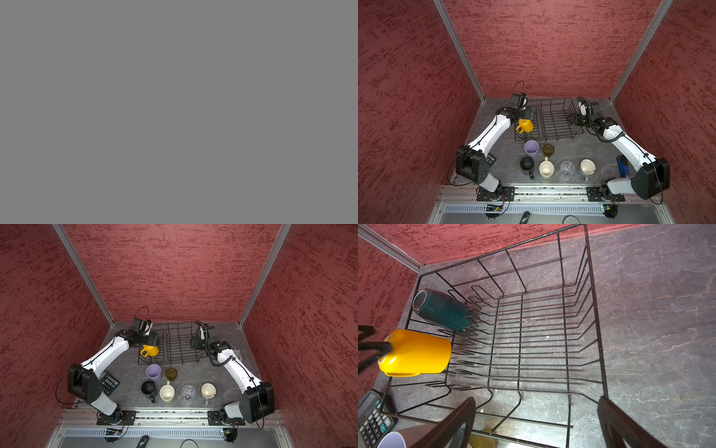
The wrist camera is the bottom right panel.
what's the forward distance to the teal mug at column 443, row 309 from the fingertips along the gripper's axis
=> About 0.227 metres
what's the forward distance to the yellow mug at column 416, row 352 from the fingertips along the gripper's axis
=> About 0.142 metres
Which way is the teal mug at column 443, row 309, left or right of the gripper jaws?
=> Left
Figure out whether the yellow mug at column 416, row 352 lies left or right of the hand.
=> Left
